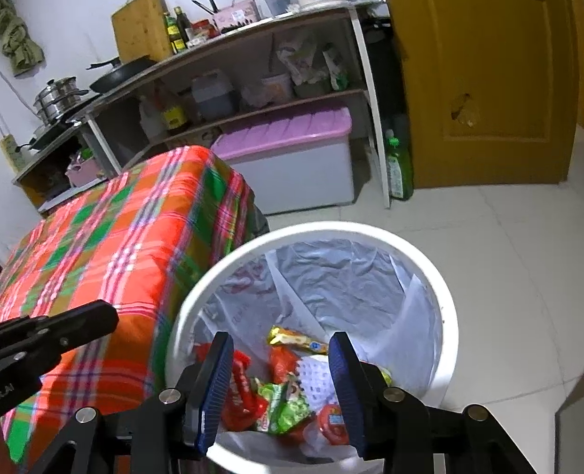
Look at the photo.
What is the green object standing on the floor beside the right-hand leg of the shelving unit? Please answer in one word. Bottle
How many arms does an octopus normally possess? Eight arms
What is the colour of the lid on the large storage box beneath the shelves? The lid is purple.
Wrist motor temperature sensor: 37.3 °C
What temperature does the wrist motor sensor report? 37.3 °C
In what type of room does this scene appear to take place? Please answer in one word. Kitchen
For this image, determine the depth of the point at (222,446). 15.4 centimeters
